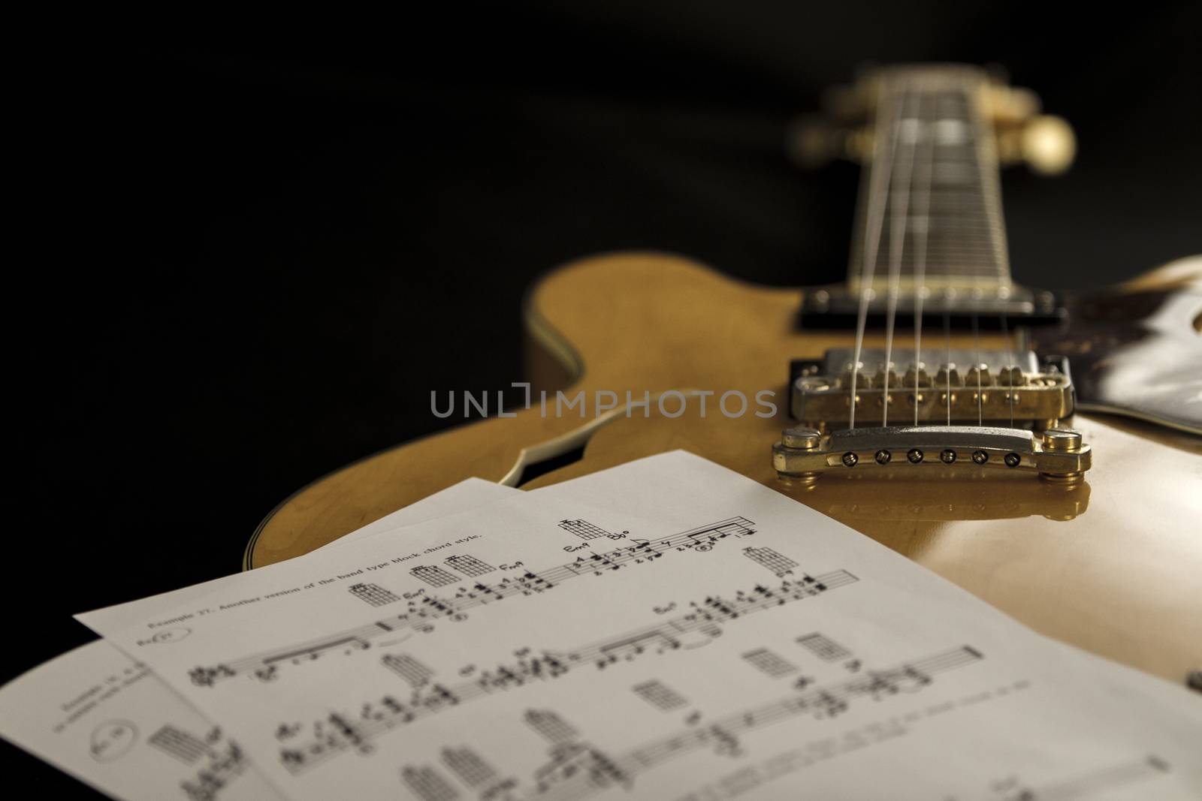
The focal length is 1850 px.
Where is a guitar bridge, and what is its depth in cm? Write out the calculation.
Pixel: (931, 450)
Edges: (772, 450), (1091, 454)
Size in the image = √((1091 - 772)² + (454 - 450)²) = 319 px
Actual size ≈ 9.8 cm
Distance from the camera = focal length × actual size / size in the image = 1850 × 9.8 / 319 = 56.8 cm
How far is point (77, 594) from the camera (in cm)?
72.5
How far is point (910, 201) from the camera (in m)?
0.819
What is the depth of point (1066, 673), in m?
0.471
